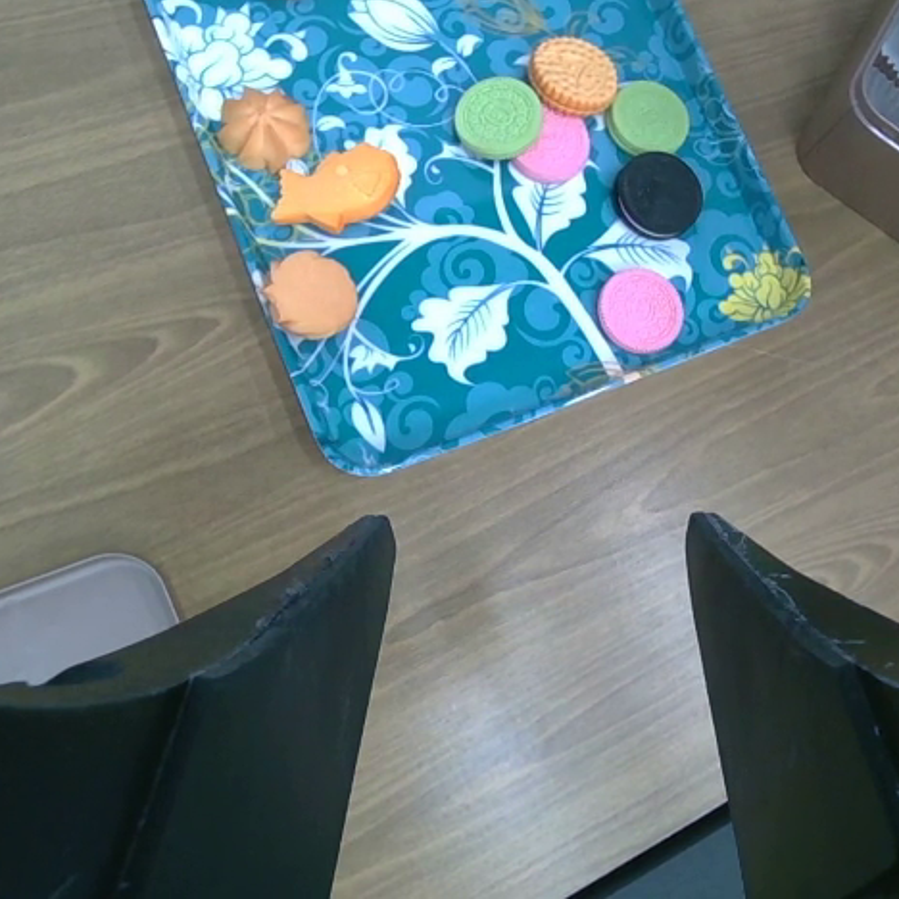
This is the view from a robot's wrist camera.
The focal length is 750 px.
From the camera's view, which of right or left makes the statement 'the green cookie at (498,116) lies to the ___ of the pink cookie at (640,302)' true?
left
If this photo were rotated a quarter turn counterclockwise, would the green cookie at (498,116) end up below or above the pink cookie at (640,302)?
below
